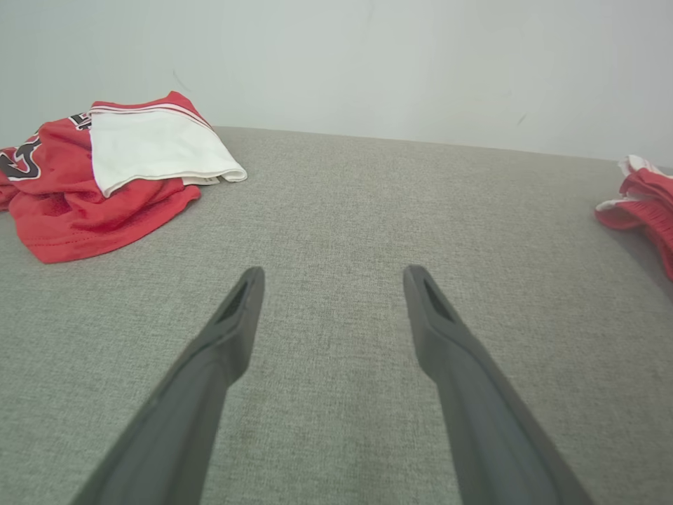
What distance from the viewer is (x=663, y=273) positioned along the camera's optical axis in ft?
0.781

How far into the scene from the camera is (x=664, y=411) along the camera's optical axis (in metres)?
0.165

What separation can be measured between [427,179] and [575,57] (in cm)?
42.0

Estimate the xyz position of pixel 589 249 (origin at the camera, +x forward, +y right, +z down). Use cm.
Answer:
(25.6, 19.3, -0.2)

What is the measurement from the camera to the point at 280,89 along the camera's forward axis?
593mm

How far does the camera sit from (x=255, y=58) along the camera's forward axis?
0.568 meters

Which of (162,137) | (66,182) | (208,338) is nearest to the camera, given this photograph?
(208,338)

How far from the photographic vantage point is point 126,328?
190mm

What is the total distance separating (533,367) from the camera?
0.589 ft

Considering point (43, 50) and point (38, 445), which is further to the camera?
point (43, 50)

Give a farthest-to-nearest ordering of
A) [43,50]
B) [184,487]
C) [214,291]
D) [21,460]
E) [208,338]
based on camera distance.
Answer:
[43,50]
[214,291]
[21,460]
[208,338]
[184,487]

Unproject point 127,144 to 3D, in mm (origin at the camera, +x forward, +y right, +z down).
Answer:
(289, -181, -94)

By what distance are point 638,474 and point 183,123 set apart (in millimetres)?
413

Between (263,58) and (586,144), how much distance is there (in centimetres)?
58.1

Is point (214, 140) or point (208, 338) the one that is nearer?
point (208, 338)

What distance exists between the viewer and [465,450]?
0.062 m

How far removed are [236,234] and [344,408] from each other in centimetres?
15.0

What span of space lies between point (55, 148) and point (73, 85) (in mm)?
475

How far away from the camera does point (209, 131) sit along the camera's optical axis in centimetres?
34.1

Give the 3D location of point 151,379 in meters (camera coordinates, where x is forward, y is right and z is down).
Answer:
(0.169, -0.096, 0.066)

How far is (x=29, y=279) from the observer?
0.217 meters

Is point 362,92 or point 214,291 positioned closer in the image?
point 214,291

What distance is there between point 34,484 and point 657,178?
0.428m
